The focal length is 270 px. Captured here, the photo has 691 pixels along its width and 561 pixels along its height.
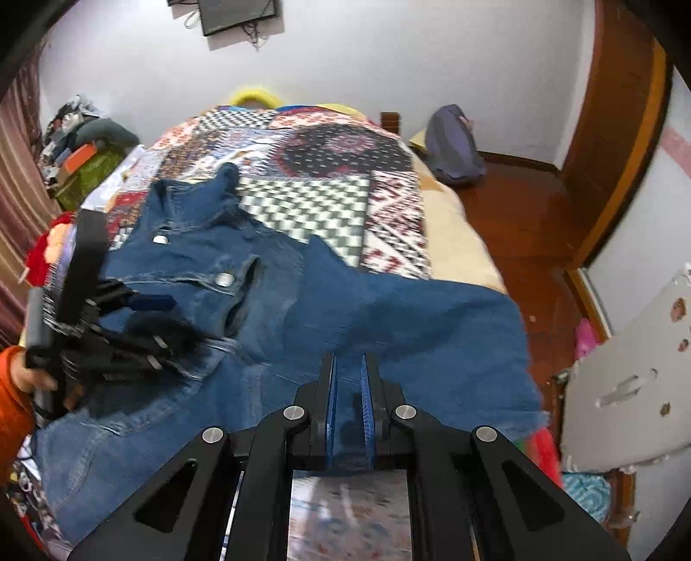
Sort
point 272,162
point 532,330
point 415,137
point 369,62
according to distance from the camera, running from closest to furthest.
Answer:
point 272,162 < point 532,330 < point 369,62 < point 415,137

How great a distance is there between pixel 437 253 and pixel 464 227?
7.0 centimetres

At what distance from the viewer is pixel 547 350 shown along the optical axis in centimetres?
74.6

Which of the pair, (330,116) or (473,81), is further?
(473,81)

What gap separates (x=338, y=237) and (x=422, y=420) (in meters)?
0.258

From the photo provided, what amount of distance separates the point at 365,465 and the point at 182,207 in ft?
1.297

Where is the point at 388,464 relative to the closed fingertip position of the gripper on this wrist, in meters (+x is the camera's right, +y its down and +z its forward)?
(0.010, 0.012, -0.067)

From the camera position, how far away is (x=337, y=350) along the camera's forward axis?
0.184 m

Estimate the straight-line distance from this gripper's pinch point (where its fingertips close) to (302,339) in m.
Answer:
0.071

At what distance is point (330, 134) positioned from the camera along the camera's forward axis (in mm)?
486

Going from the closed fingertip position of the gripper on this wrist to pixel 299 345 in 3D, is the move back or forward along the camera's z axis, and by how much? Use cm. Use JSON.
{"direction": "forward", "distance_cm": 6.2}

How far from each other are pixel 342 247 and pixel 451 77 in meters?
1.512

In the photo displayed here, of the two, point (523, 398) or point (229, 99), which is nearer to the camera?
point (523, 398)

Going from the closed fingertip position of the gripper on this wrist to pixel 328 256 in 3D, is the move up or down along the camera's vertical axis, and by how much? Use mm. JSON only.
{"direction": "up", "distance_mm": 64}

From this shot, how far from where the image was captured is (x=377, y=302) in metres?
0.192

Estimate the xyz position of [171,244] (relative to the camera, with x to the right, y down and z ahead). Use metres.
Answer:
(-0.252, -0.066, 0.313)

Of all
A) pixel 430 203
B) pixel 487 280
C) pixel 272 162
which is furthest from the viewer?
pixel 272 162

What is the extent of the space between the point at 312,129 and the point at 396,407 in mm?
600

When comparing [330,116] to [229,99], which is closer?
[330,116]

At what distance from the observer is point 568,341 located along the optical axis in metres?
0.748

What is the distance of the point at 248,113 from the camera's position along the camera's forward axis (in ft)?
1.997

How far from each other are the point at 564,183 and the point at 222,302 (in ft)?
7.438

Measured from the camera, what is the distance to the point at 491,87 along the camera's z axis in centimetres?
106.7

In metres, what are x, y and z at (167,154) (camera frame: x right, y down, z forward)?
(-0.511, -0.384, 0.549)

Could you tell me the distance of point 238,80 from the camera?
3.388ft

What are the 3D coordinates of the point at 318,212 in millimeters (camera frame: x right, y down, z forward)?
(-38, -103, 337)

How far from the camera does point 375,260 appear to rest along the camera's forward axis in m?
0.277
